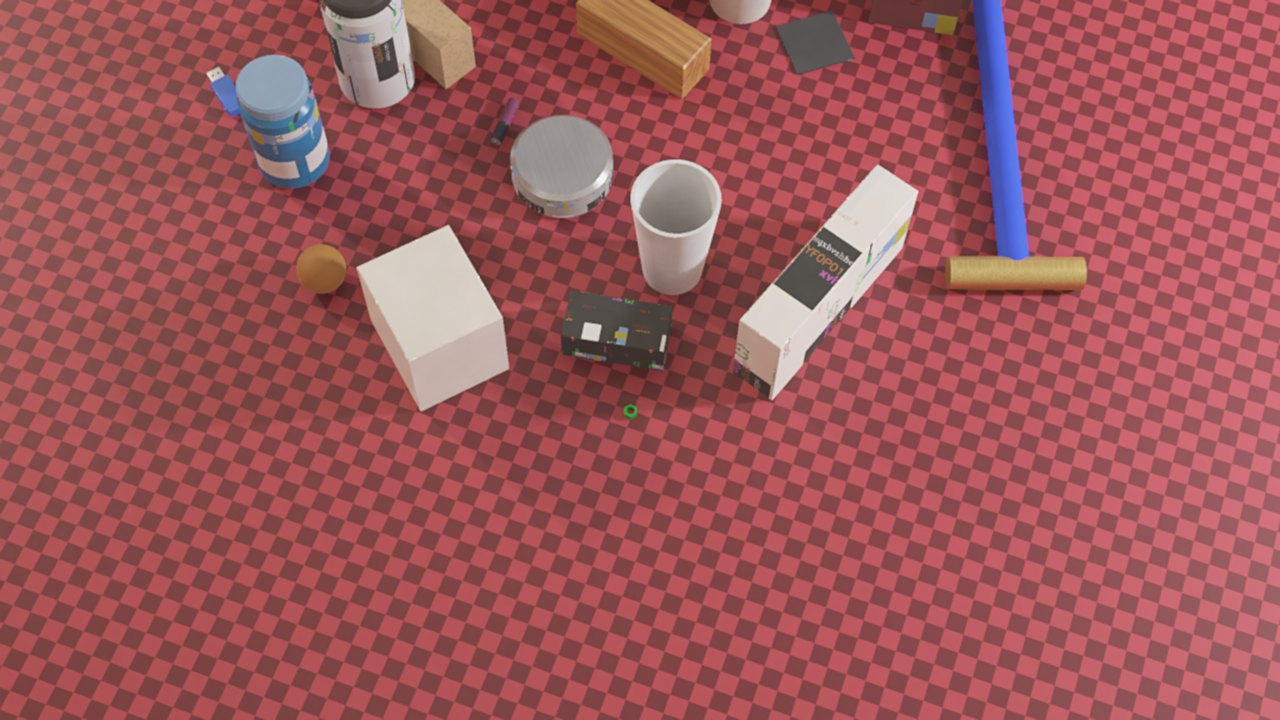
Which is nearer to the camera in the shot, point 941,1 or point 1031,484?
point 1031,484

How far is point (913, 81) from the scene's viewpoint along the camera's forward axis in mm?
1552

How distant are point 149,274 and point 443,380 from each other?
276mm

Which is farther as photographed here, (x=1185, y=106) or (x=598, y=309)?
(x=1185, y=106)

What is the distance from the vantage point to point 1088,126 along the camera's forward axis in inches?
60.37

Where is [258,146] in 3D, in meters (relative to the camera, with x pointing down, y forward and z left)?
(-0.174, 1.444, 0.310)

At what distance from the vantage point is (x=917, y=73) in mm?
1556

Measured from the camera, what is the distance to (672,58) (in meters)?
1.504

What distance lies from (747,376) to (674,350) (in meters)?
0.065

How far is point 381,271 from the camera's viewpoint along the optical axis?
4.465 ft

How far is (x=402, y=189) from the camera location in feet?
4.917

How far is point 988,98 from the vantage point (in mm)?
1520

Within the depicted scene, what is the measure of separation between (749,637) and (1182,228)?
0.516 metres

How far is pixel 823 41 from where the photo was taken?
61.72 inches

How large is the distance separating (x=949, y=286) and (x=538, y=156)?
0.355 m

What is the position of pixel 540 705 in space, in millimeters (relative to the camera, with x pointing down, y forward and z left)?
(254, 1304, 73)
